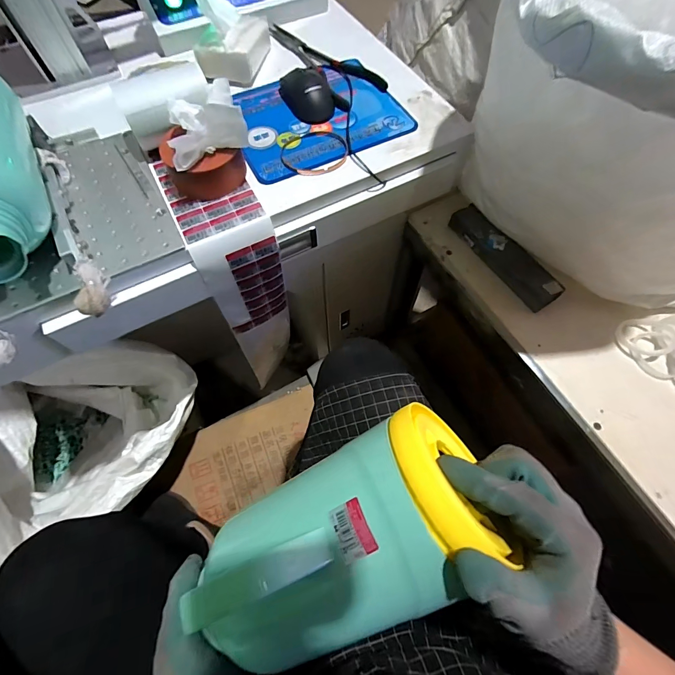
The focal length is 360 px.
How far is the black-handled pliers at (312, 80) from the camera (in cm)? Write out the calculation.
Edge pixels: (268, 29), (388, 84)
True size parallel to the image plane ≈ 22.3 cm
Size in pixels = √((388 - 268)² + (84 - 29)²) = 132 px
Distance = focal length × true size / size in pixels = 360 × 22.3 / 132 = 60.8 cm
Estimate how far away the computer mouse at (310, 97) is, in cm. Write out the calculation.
Edge pixels: (280, 96), (333, 96)
True size parallel to the image plane ≈ 8.1 cm
Size in pixels = 333 - 280 = 53 px
Distance = focal length × true size / size in pixels = 360 × 8.1 / 53 = 55.0 cm
